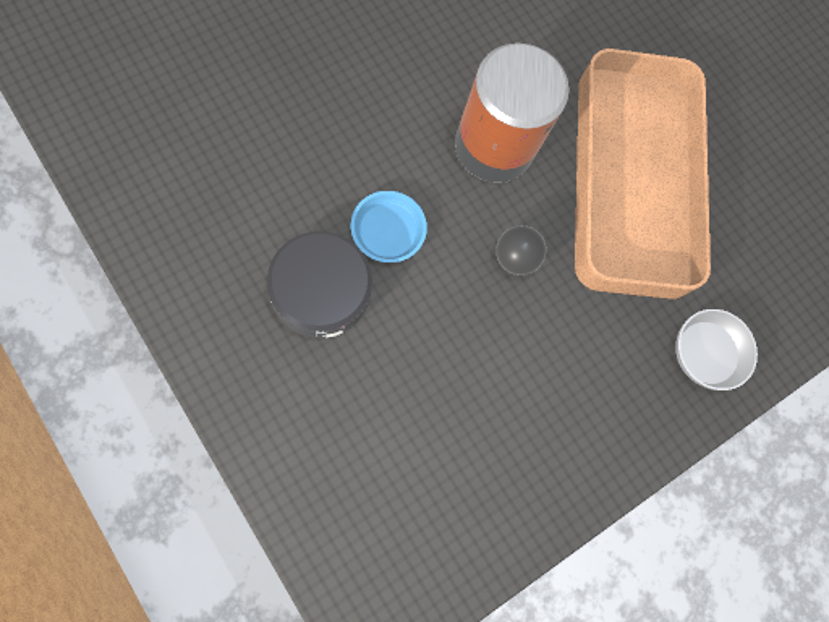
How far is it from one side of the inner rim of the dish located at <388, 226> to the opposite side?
60 mm
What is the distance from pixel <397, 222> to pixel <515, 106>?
146 mm
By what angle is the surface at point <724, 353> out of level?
0 deg
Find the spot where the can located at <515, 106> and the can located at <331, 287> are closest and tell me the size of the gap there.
130 mm
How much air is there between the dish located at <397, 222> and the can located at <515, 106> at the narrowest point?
60 mm
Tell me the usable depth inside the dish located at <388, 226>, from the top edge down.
10 mm
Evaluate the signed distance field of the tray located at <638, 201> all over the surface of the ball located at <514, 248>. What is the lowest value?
34 mm
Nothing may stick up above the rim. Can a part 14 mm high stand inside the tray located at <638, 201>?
Yes
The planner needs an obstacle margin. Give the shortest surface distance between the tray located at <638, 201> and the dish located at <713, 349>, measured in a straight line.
19 mm
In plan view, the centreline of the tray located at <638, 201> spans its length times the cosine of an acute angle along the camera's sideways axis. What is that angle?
86 deg
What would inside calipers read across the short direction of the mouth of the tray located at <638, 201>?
104 mm
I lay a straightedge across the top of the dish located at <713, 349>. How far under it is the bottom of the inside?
17 mm
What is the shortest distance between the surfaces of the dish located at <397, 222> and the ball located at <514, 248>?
62 mm
